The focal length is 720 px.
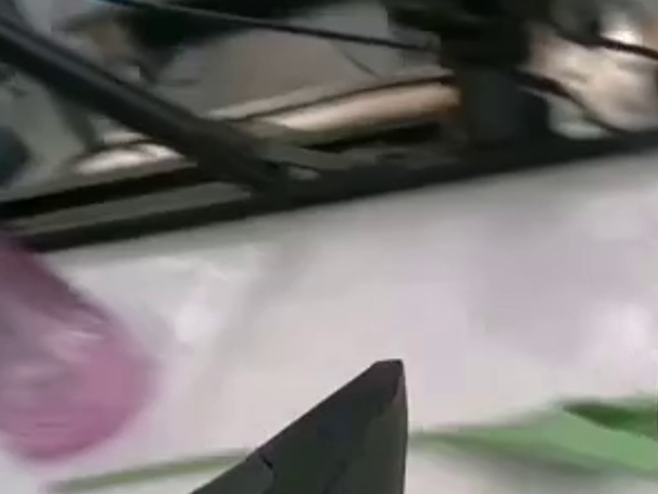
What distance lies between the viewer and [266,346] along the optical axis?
14.05 inches

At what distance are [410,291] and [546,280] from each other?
0.221ft

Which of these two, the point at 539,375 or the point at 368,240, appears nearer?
the point at 539,375

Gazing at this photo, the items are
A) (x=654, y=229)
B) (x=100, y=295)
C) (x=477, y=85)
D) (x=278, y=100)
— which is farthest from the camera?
(x=278, y=100)

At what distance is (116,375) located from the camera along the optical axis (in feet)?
1.149

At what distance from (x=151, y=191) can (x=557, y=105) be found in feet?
0.943

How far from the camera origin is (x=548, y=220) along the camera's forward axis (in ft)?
1.167

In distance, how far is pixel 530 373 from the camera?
0.278m

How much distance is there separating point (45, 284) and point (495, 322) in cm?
19.6

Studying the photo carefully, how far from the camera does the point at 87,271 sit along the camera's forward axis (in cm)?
48.9

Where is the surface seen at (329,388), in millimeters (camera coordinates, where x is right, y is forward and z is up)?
(1, 317, -62)

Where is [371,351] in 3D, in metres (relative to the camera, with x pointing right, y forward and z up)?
(0.020, 0.326, -0.048)

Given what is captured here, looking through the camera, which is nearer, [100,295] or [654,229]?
[654,229]

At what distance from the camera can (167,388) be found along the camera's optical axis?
1.182 ft

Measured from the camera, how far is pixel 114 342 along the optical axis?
0.354 m

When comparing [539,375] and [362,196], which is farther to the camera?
[362,196]

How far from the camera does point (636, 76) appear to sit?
1.283 feet

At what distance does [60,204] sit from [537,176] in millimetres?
348

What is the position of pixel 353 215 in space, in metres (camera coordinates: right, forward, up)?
(0.016, 0.430, 0.018)

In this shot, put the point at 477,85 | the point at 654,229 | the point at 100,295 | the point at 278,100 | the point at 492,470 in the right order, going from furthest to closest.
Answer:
the point at 278,100, the point at 100,295, the point at 477,85, the point at 654,229, the point at 492,470

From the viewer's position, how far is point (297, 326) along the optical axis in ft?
1.184

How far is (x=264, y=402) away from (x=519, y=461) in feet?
0.405

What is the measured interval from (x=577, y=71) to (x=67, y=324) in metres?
0.288
